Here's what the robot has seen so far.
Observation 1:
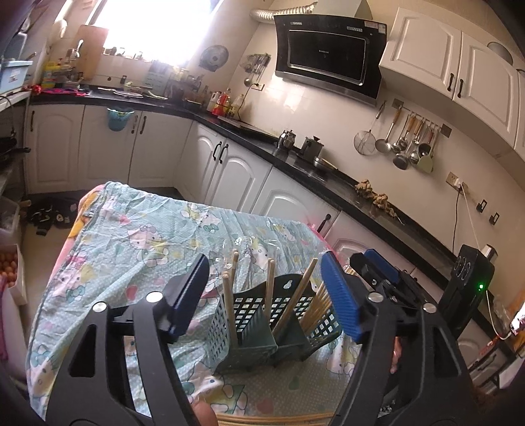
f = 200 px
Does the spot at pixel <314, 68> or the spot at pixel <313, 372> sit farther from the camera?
spot at pixel <314, 68>
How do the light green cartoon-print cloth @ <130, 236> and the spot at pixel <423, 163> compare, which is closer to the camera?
light green cartoon-print cloth @ <130, 236>
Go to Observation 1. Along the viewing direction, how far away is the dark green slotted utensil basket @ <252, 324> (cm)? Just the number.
26.4
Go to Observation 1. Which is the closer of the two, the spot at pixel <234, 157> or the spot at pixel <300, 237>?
spot at pixel <300, 237>
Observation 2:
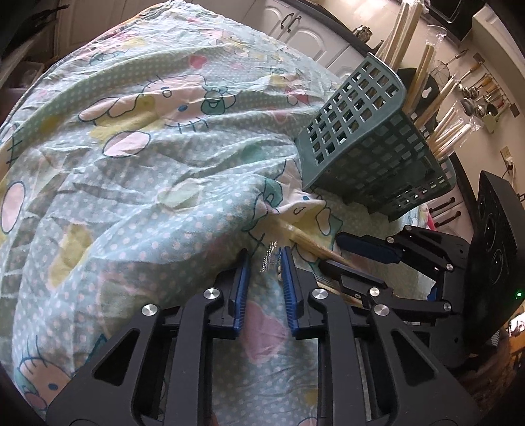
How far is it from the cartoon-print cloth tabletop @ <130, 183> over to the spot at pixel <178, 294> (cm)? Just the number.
6.9
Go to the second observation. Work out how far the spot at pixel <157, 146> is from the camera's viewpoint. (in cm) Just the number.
11.8
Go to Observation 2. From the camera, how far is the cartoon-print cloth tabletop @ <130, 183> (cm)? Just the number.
10.1
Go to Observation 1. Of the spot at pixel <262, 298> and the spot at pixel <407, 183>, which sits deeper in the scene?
spot at pixel <407, 183>
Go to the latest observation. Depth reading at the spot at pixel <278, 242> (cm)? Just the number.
13.6
